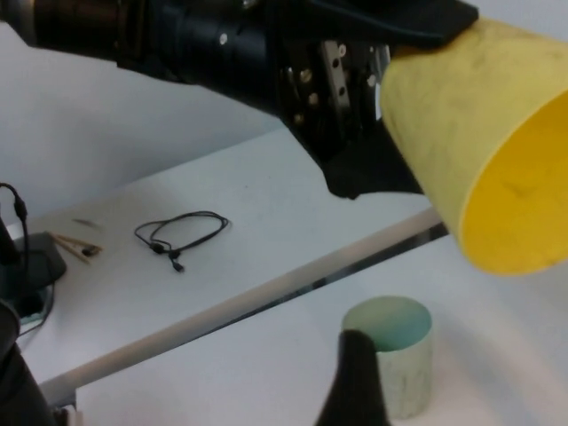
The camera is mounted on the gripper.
<question>How distant is pixel (x=464, y=361) from pixel (x=248, y=370)?
a) 49 centimetres
b) 22 centimetres
c) 105 centimetres
d) 10 centimetres</question>
<answer>b</answer>
<question>Measure pixel (x=98, y=72) to pixel (x=140, y=37), straight line.
a) 59 centimetres
b) 86 centimetres</question>
<answer>b</answer>
<question>Estimate, in the real 3D scene, the distance from pixel (x=254, y=95) to pixel (x=43, y=158).
a) 104 centimetres
b) 52 centimetres
c) 207 centimetres</question>
<answer>a</answer>
<question>Pixel (x=254, y=95) is how far from the camera?
a) 27 centimetres
b) 15 centimetres</question>
<answer>a</answer>
